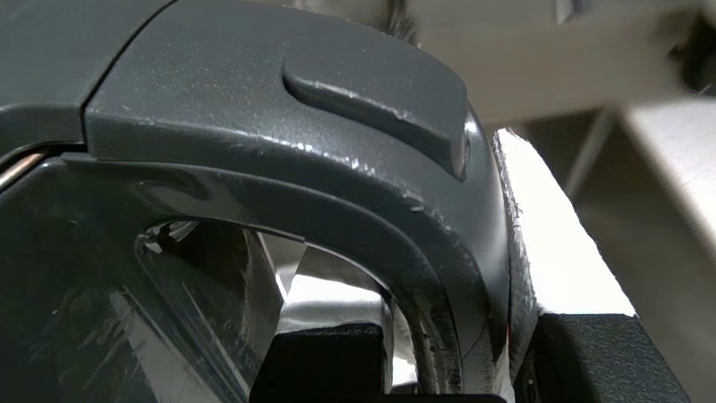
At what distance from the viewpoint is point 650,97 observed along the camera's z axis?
0.558 metres

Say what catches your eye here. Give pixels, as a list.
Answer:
- handle (331, 148)

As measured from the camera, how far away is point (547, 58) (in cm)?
58.5

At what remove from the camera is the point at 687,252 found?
1.586ft

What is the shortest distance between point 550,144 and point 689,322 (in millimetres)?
236

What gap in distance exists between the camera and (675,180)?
0.492m

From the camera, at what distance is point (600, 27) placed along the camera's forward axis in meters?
0.576

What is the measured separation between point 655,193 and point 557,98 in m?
0.149

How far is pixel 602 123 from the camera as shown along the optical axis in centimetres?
55.7

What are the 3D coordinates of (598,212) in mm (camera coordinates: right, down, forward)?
(307, 15, 624)

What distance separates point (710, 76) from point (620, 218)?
0.184m

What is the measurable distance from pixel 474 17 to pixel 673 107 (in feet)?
0.827

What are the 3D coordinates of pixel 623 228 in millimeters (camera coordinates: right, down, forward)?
(314, 32, 577)

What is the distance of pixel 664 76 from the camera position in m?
0.573

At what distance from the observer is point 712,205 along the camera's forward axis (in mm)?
471
